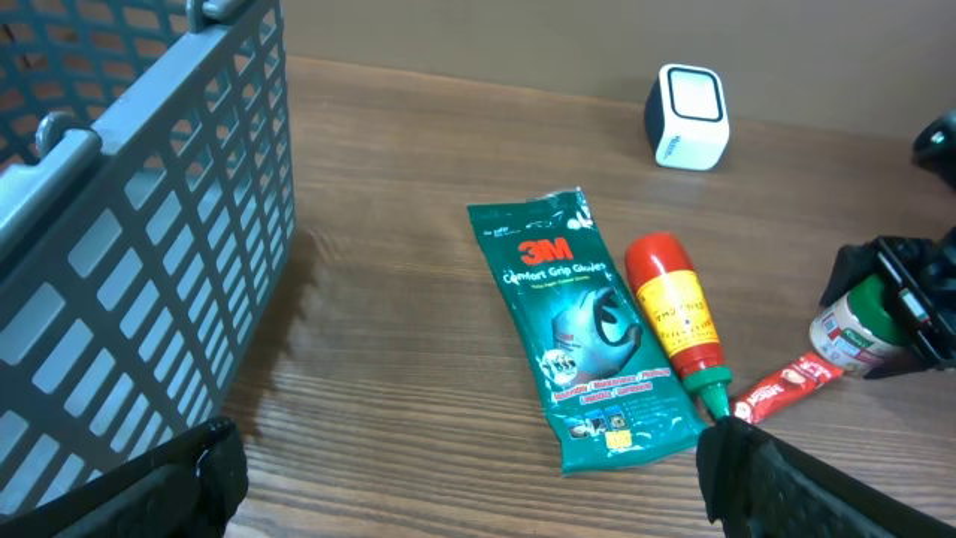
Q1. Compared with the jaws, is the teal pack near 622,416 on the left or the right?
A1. Right.

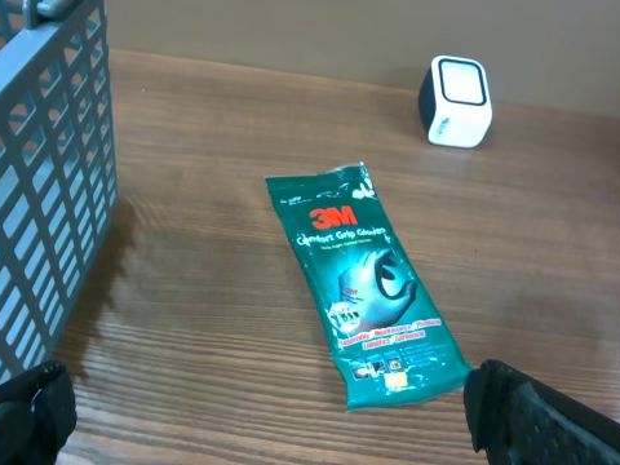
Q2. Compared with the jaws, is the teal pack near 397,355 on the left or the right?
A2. Right.

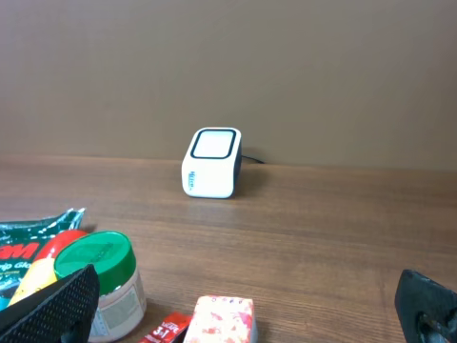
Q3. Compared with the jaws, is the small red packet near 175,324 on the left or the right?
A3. Left.

